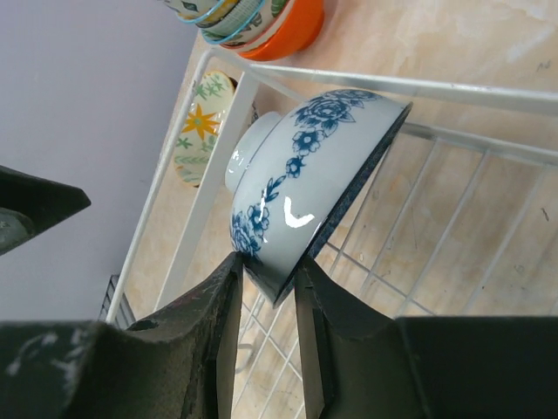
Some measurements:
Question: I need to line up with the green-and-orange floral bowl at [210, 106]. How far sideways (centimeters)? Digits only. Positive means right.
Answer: -7

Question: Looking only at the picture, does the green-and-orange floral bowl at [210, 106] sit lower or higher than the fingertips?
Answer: higher

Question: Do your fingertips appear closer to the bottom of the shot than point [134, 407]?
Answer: no

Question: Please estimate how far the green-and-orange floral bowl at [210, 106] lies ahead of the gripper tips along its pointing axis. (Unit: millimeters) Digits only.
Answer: 265

